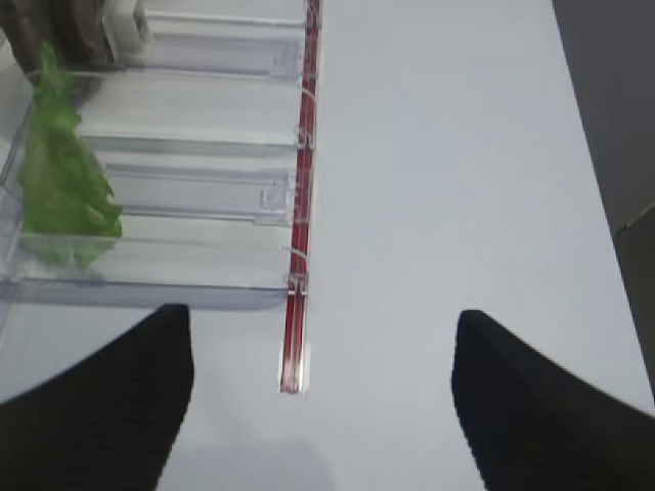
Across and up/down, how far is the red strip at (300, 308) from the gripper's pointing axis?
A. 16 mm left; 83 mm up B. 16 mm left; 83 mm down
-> B.
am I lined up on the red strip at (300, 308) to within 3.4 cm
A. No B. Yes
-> A.
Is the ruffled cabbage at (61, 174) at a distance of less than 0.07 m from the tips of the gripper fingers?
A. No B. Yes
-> A.
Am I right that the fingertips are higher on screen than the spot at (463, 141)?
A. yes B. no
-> B.
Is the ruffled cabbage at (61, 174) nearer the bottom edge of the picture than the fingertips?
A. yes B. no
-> B.
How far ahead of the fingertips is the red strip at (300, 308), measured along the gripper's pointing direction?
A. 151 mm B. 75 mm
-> A.
